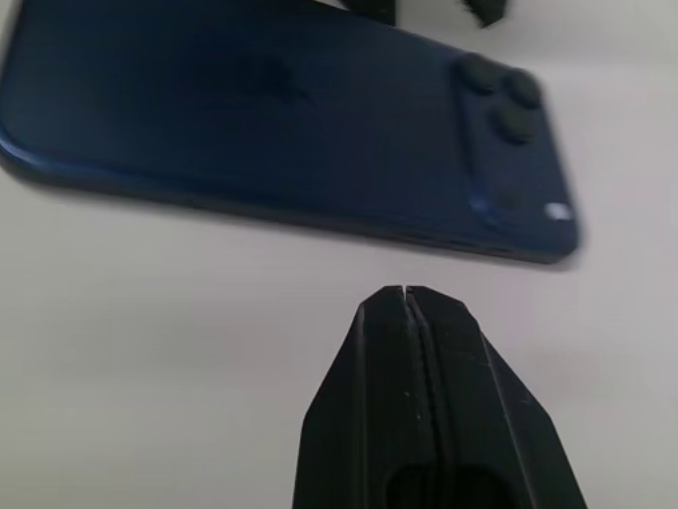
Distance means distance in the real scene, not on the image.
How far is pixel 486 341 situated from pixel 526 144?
4.49 inches

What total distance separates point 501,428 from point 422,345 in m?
0.015

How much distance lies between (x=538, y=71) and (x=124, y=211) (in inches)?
6.24

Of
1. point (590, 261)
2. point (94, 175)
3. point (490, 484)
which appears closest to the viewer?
point (490, 484)

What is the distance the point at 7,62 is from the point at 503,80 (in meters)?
0.144

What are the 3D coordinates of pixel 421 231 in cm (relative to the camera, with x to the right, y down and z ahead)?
(2.3, -0.6, 14.4)

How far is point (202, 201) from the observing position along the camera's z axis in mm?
125

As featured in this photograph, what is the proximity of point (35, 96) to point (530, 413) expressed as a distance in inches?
4.71

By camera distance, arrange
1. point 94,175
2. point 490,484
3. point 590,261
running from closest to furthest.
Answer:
point 490,484
point 94,175
point 590,261

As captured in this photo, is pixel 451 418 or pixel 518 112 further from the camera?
pixel 518 112

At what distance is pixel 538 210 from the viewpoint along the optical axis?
0.529ft

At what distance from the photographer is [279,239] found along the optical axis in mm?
130

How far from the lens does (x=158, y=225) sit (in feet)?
0.396

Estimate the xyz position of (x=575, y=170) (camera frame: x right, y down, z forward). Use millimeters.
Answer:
(82, -29, 181)

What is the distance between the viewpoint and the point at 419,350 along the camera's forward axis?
0.233 ft

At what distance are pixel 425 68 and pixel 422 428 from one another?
137 millimetres

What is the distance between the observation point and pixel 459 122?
0.167m

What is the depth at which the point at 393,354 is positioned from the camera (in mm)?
70

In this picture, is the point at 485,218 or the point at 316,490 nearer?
the point at 316,490

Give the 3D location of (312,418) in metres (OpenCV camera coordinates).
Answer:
(-0.003, 0.021, 0.067)

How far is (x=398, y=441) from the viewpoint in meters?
0.058

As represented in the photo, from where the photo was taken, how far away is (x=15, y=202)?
4.40 inches
